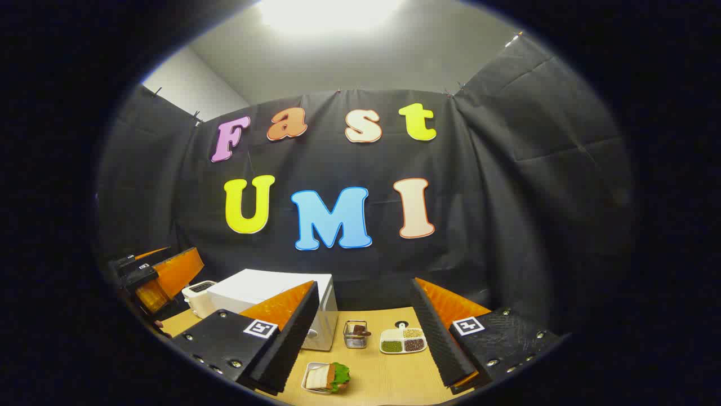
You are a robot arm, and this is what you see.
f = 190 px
- the spot at pixel (348, 317)-the white divided dish at (403, 340) closer to camera: The white divided dish at (403, 340).
- the microwave at (265, 293) depth value: 17.6 in.
- z offset the spot at pixel (302, 122) from the spot at pixel (333, 335): 11.9 in.
